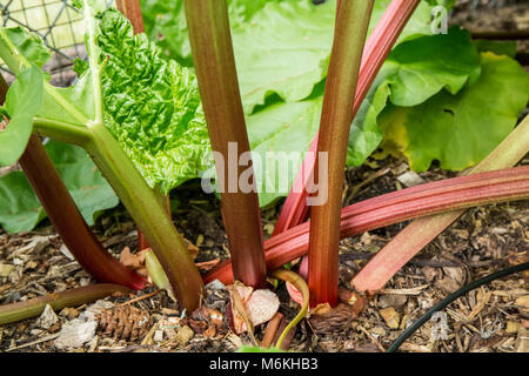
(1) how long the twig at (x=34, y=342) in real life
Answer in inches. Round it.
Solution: 2 in
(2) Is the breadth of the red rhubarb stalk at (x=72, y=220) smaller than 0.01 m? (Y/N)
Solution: N
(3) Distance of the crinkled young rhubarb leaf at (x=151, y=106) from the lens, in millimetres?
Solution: 708 mm
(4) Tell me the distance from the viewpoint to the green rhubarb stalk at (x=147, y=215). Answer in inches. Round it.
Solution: 26 in
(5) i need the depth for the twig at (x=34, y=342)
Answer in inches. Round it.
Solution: 28 in
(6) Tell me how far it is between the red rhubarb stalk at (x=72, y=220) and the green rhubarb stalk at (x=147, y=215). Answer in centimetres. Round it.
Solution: 10 cm
